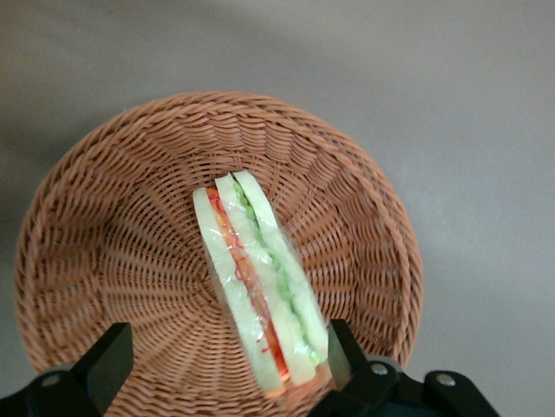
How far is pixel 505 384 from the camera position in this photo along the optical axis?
0.318 m

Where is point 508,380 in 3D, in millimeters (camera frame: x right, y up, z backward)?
(217, -159, -318)

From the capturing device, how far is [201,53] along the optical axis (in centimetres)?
27.0

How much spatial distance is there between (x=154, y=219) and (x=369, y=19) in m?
0.238

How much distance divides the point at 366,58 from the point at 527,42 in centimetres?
13.5

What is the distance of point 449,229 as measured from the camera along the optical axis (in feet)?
0.972

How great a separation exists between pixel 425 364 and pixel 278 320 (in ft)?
0.691

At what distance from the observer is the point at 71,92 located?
0.885 ft

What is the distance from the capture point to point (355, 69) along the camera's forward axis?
27.6 cm

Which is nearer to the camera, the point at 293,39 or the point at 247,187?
the point at 247,187

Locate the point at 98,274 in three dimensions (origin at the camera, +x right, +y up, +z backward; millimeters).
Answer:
(-152, -52, -280)

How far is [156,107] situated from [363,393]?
205 mm

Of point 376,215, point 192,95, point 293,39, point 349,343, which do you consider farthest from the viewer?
point 293,39

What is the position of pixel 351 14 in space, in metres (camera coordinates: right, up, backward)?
(0.058, 0.160, -0.270)

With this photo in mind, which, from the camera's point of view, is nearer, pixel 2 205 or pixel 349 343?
pixel 349 343

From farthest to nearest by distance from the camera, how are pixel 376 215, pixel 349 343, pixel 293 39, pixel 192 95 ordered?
pixel 293 39, pixel 376 215, pixel 192 95, pixel 349 343

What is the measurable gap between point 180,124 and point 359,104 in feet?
0.477

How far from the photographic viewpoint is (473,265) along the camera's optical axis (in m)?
0.302

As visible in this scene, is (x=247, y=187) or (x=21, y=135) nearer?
(x=247, y=187)

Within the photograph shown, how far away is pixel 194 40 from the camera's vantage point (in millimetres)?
268

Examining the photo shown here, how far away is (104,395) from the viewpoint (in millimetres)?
119

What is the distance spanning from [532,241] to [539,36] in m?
0.173

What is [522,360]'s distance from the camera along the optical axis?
0.316 meters
